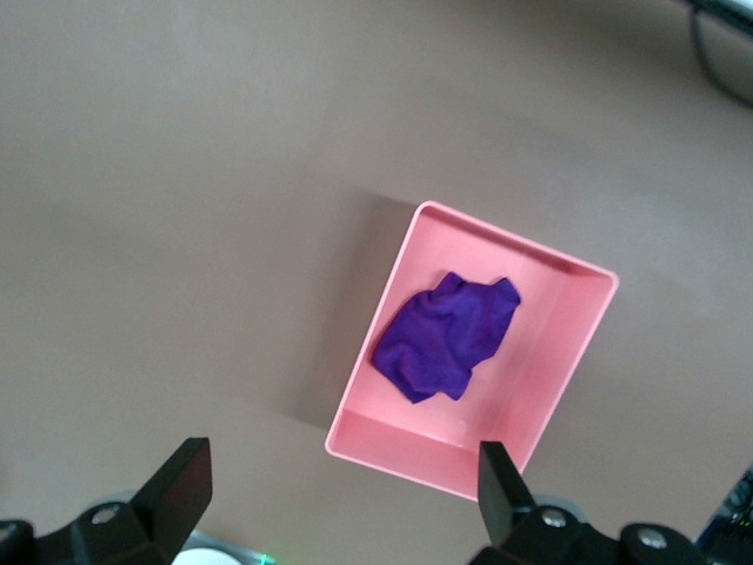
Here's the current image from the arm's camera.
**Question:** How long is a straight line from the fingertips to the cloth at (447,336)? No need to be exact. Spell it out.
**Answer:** forty-two centimetres

